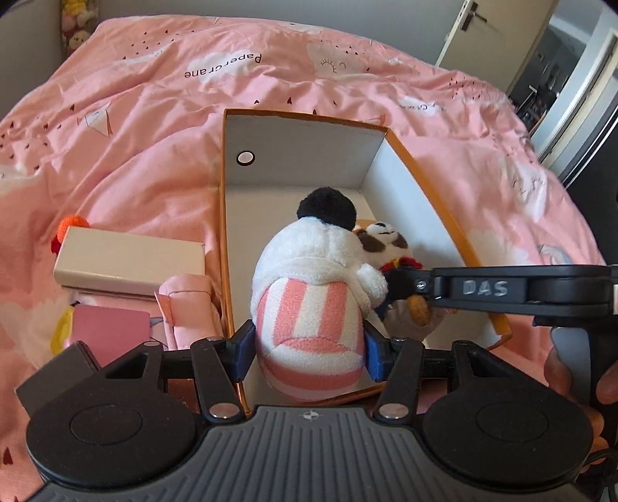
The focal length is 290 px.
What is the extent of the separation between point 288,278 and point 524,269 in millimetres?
101

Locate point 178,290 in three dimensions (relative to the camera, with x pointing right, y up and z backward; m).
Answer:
(-0.089, -0.021, -0.180)

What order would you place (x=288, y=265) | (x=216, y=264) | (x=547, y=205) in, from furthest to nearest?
(x=547, y=205)
(x=216, y=264)
(x=288, y=265)

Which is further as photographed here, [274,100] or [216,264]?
[274,100]

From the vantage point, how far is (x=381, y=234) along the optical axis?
0.216 metres

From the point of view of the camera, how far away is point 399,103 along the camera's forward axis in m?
0.654

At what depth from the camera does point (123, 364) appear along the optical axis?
7.3 centimetres

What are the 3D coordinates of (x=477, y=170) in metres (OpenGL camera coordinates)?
(0.272, 0.144, -0.400)

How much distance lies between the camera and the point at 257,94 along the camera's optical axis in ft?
1.522

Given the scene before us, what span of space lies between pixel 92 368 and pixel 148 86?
53.6cm

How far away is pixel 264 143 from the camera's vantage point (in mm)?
325

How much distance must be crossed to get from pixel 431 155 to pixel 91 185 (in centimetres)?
48.3

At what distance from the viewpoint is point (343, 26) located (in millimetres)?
1377

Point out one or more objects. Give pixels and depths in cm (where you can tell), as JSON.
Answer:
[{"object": "door", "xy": [498, 30]}, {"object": "pink cloud-print duvet", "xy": [270, 95], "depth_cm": 46.1}]

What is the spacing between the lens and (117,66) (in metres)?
0.446

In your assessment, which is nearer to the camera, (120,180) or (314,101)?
(120,180)

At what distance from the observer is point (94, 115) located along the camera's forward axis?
34.4 cm

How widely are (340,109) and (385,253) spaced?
414 mm
